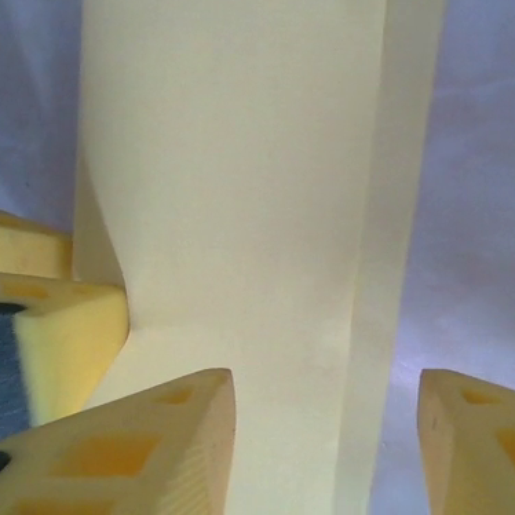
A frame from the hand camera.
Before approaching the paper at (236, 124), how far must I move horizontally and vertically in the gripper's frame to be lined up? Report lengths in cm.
You'd move 2.2 cm to the left and 2.8 cm up.
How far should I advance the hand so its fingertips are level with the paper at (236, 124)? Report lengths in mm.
Looks like 61 mm.
